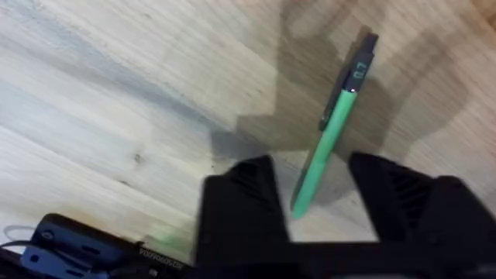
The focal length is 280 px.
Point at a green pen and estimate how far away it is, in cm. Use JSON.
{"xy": [346, 87], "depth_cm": 17.0}
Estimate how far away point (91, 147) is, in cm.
19.8
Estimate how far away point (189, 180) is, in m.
0.216
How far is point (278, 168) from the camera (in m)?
0.212
